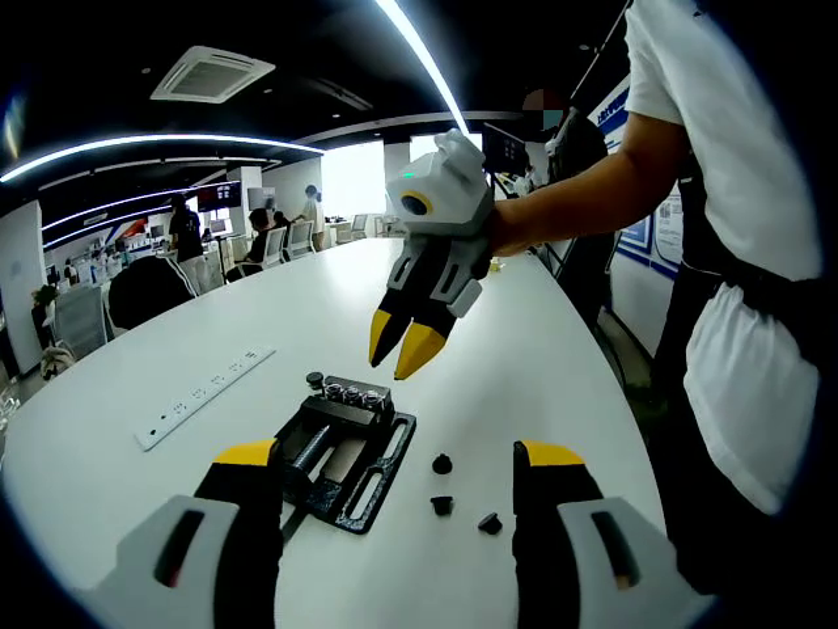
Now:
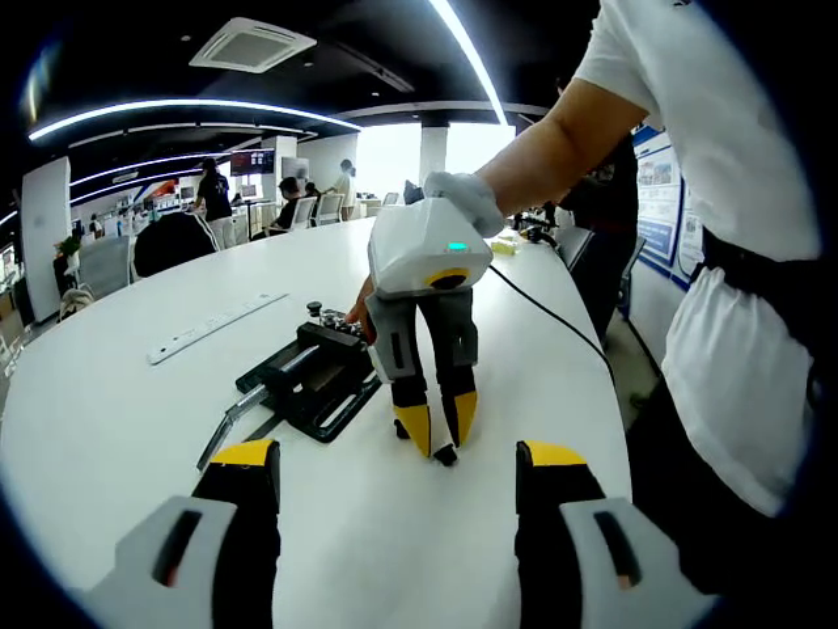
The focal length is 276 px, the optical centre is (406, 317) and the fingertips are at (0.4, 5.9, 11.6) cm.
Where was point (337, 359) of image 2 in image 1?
[352, 438]
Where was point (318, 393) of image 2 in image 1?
[342, 484]
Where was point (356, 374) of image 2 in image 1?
[375, 449]
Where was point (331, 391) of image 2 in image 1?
[354, 477]
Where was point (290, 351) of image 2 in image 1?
[297, 435]
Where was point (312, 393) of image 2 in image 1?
[335, 485]
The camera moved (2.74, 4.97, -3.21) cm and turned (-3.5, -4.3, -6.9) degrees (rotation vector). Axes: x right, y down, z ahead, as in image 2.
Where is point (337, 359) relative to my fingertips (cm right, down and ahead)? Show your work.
In image 1: (352, 438)
Lens distortion: too large to triangulate
Depth: about 28.6 cm
Right of the camera: about -7.4 cm
Down from the camera: about 4.5 cm
Offset = (right, down, depth) - fingertips = (-7.4, 4.5, 28.6) - (0.4, 5.9, 11.6) = (-7.8, -1.4, 17.0) cm
Between the fingers? no
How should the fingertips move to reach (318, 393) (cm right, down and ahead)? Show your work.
In image 1: (342, 484)
Lens distortion: too large to triangulate
Depth: about 24.0 cm
Right of the camera: about -8.1 cm
Down from the camera: about 7.1 cm
Offset = (right, down, depth) - fingertips = (-8.1, 7.1, 24.0) - (0.4, 5.9, 11.6) = (-8.5, 1.2, 12.4) cm
Between the fingers? no
